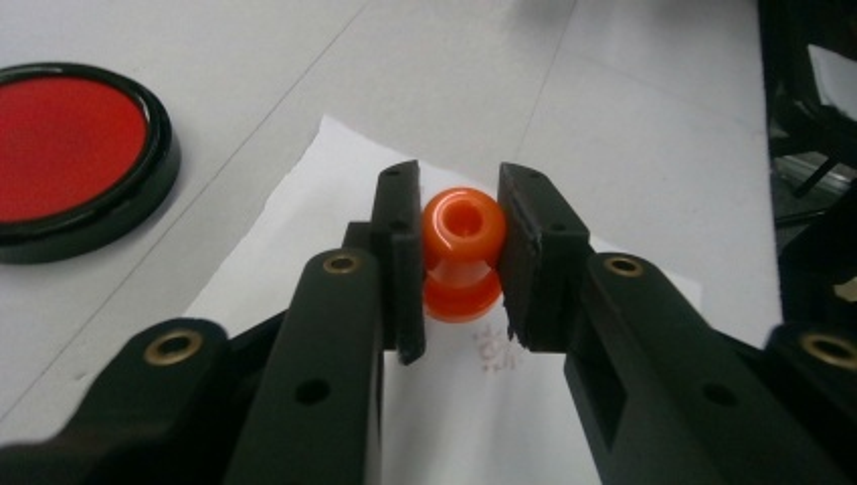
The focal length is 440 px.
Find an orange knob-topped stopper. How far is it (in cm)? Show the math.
Pixel: (461, 215)
Opposite edges: (463, 188), (463, 322)
Size in pixels = 322 - 188 = 134 px
True size: about 3.1 cm
Depth = focal length * true size / size in pixels = 440 * 3.1 / 134 = 10.2 cm
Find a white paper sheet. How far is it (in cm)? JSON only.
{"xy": [480, 415], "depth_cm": 12.3}
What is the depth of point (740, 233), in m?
0.175
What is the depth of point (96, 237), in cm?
12.4
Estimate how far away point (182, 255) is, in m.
0.131
